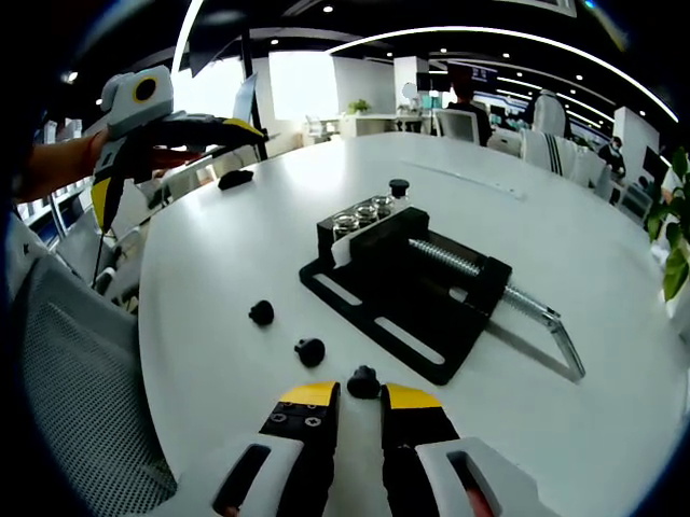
[INFO] depth at point <319, 232>: 7.5 inches
[INFO] est. distance point <334, 367> to point <289, 164>: 23.1 inches
[INFO] camera range to point <294, 280>: 8.0 inches
[INFO] nearer the camera, point <334, 367> or point <409, 408>: point <409, 408>
[INFO] nearest to cam (point <267, 379>|point <289, 164>): point <267, 379>
[INFO] range to point <254, 250>: 9.7 inches
